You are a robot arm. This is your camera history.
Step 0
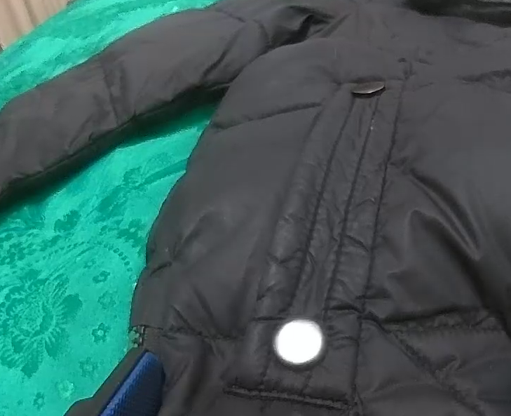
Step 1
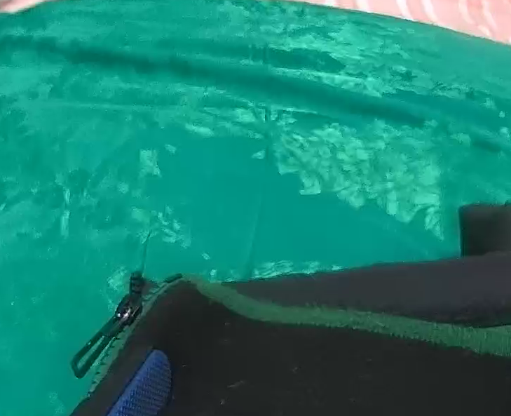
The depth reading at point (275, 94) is 38.7 centimetres.
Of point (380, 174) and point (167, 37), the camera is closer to point (380, 174).
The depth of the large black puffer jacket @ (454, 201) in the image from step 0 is 11.4 centimetres.
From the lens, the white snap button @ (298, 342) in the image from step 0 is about 10.6 centimetres away.
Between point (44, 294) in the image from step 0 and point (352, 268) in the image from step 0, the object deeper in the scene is point (44, 294) in the image from step 0.
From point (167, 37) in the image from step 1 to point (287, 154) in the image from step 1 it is 31.0 centimetres.
